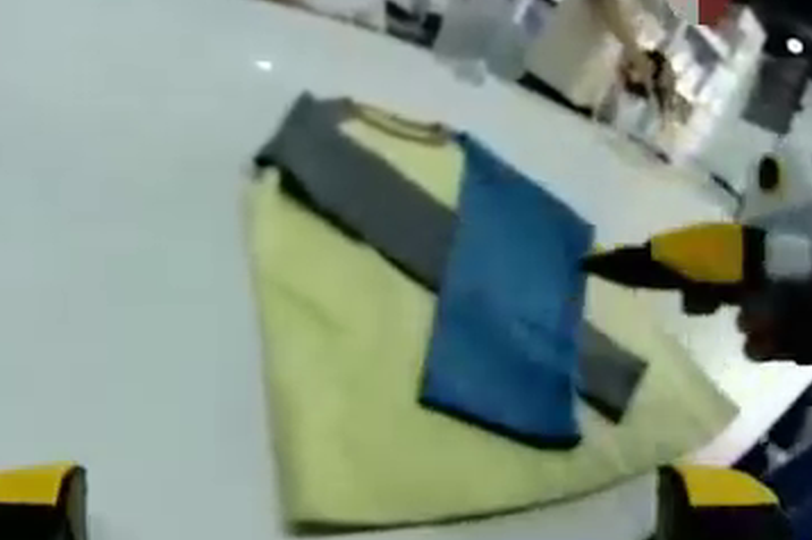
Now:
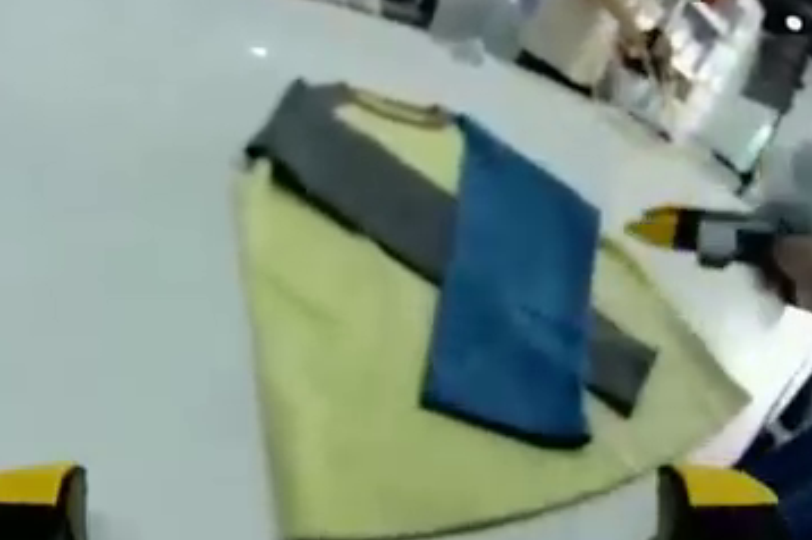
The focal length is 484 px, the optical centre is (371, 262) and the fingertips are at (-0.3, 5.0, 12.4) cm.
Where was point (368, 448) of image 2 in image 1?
[368, 442]
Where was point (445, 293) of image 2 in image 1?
[443, 301]
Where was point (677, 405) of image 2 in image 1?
[666, 413]
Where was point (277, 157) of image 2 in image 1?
[285, 168]
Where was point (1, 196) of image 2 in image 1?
[15, 194]
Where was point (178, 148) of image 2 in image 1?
[184, 158]
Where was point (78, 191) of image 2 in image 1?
[91, 193]
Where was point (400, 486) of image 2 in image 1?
[398, 478]
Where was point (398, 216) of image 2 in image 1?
[400, 228]
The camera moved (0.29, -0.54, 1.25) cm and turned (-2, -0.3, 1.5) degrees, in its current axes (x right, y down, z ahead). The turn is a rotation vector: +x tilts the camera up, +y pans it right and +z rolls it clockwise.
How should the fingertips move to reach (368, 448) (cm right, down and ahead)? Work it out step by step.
Same point in image 1: (368, 442)
Lens distortion: small
With the camera's turn undone = (368, 442) rotated by (2, 0.3, -1.5) degrees = (375, 423)
Parallax in y = 423 − 448 = -25 px
Pixels from centre = 423 − 262 = 161 px
Depth = (focal length × move down − pixels from centre × move ahead) ÷ parallax = (484 × (-0.54) − 161 × 1.25) ÷ (-25) = (-261.36 − 201.25) ÷ (-25) = -462.61 ÷ (-25) = 18.5 cm
Right of the camera ≈ -0.1 cm
Down from the camera ≈ 7.5 cm
Offset = (right, down, depth) − fingertips = (-0.1, 7.5, 18.5) − (-0.3, 5.0, 12.4) = (0.2, 2.5, 6.1) cm
Between the fingers? no
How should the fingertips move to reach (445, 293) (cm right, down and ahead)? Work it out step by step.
Same point in image 1: (443, 301)
Lens distortion: small
With the camera's turn undone = (443, 301) rotated by (2, 0.3, -1.5) degrees = (446, 282)
Parallax in y = 282 − 293 = -11 px
Pixels from centre = 282 − 262 = 20 px
Depth = (focal length × move down − pixels from centre × move ahead) ÷ parallax = (484 × (-0.54) − 20 × 1.25) ÷ (-11) = (-261.36 − 25) ÷ (-11) = -286.36 ÷ (-11) = 26.0 cm
Right of the camera = (x − centre x) × depth ÷ focal length = (445 − 371) × 26.0 ÷ 484 = 4.0 cm
Down from the camera = (y − centre y) × depth ÷ focal length = (293 − 262) × 26.0 ÷ 484 = 1.7 cm
Offset = (right, down, depth) − fingertips = (4.0, 1.7, 26.0) − (-0.3, 5.0, 12.4) = (4.3, -3.3, 13.6) cm
Between the fingers? no
